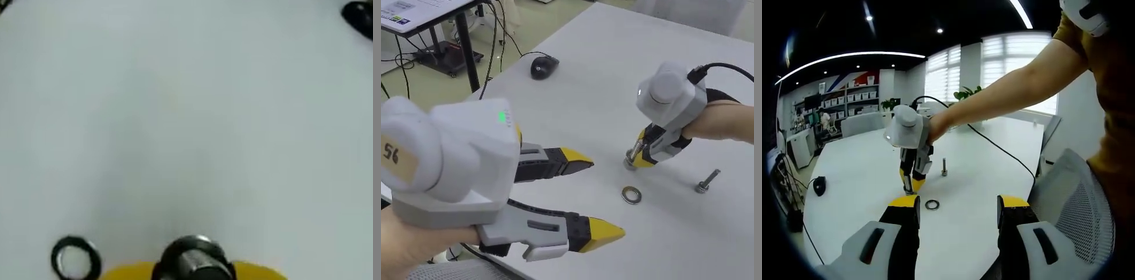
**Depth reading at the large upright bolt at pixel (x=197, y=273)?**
Roughly 7.5 cm.

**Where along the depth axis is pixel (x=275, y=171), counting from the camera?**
Roughly 15.7 cm.

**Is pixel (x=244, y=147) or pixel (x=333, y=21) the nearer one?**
Pixel (x=244, y=147).

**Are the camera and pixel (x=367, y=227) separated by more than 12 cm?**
Yes.

